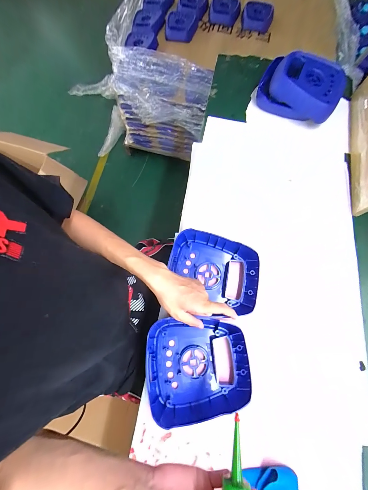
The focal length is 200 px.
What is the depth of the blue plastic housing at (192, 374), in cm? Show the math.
Opposite edges: (168, 318), (168, 429)
True span ≈ 20.5 cm
Apparent span = 429 − 318 = 111 px
Depth = focal length × true span / apparent span = 200 × 20.5 / 111 = 36.9 cm
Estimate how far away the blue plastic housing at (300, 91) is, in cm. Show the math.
Opposite edges: (265, 71), (342, 97)
True span ≈ 22.4 cm
Apparent span = √((342 − 265)² + (97 − 71)²) = 81 px
Depth = focal length × true span / apparent span = 200 × 22.4 / 81 = 55.3 cm
